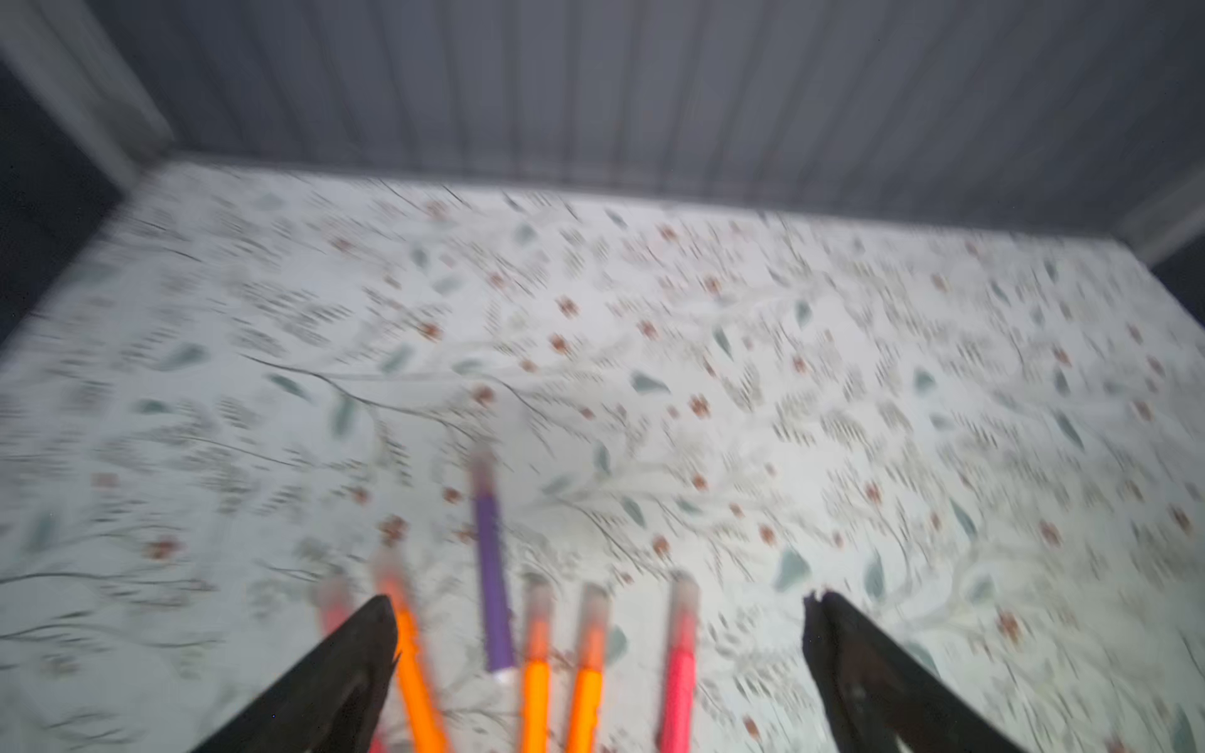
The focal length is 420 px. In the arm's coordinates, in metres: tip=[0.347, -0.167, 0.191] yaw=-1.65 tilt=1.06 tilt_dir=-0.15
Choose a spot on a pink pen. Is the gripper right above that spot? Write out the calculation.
Pink pen: at (684, 615)
Spot straight below the gripper: (564, 652)
Offset right in the picture ≈ 0.073 m
Offset up in the picture ≈ 0.019 m
Picture right, in the arm's axes = (cos(yaw), sin(yaw)) = (cos(-1.65), sin(-1.65)) = (-0.079, -0.997)
Picture up, in the arm's axes = (-sin(yaw), cos(yaw)) = (0.997, -0.079)
Move = offset right × picture right + offset up × picture up = 0.073 × (-0.079, -0.997) + 0.019 × (0.997, -0.079) = (0.013, -0.074) m
Goal = tip + move = (0.347, -0.167) + (0.013, -0.074) = (0.360, -0.241) m
Length of the move = √(0.013² + (-0.074)²) = 0.075 m
Lined up (within 0.02 m)? 0.075 ≥ 0.02, so no
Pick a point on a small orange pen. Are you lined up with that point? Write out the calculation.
Small orange pen: at (596, 607)
Spot straight below the gripper: (564, 652)
Offset right in the picture ≈ 0.017 m
Offset up in the picture ≈ 0.022 m
Picture right, in the arm's axes = (cos(yaw), sin(yaw)) = (cos(-1.65), sin(-1.65)) = (-0.079, -0.997)
Picture up, in the arm's axes = (-sin(yaw), cos(yaw)) = (0.997, -0.079)
Move = offset right × picture right + offset up × picture up = 0.017 × (-0.079, -0.997) + 0.022 × (0.997, -0.079) = (0.021, -0.019) m
Goal = tip + move = (0.347, -0.167) + (0.021, -0.019) = (0.368, -0.186) m
Length of the move = √(0.021² + (-0.019)²) = 0.028 m
Lined up (within 0.02 m)? 0.028 ≥ 0.02, so no
